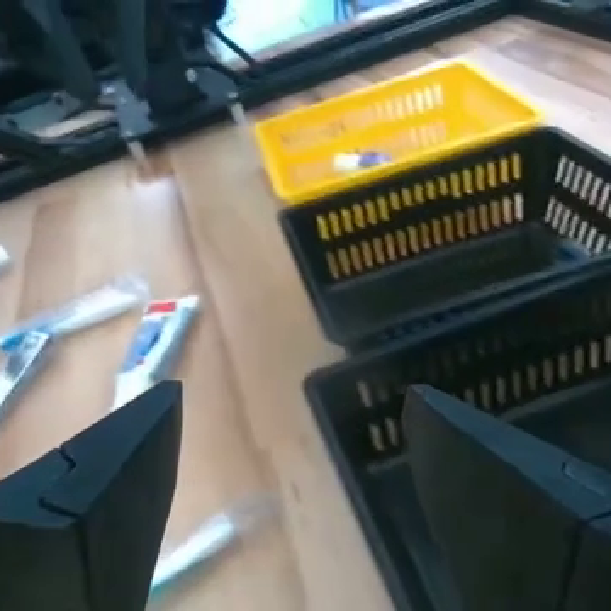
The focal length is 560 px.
If this photo were flipped horizontally, would the toothpaste tube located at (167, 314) appear on the left or right side of the gripper?
=> Right.
To tow the toothpaste tube closer to the centre of the photo, which side of it should the rope be tied to, right or left?
=> Right.
